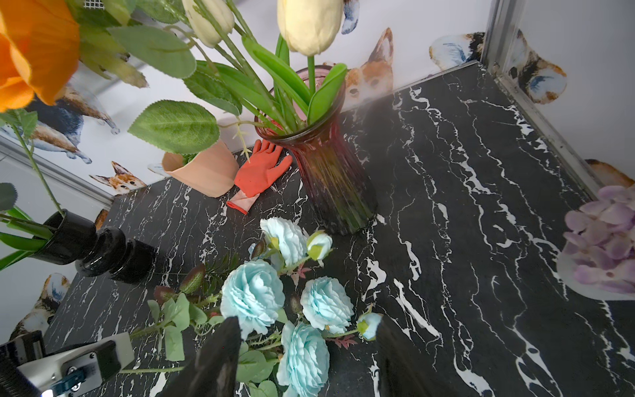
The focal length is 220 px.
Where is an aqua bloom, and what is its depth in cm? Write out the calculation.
Position in the image: (303, 370)
Endpoints: (282, 358), (329, 364)
Size in the image = sqrt((329 - 282)^2 + (364 - 358)^2) = 47 px
Actual size: about 5.6 cm
Distance from the camera = focal length * actual size / size in the image = 220 * 5.6 / 47 = 26.2 cm
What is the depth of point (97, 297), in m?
0.554
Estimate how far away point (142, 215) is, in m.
0.654
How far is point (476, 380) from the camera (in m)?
0.231
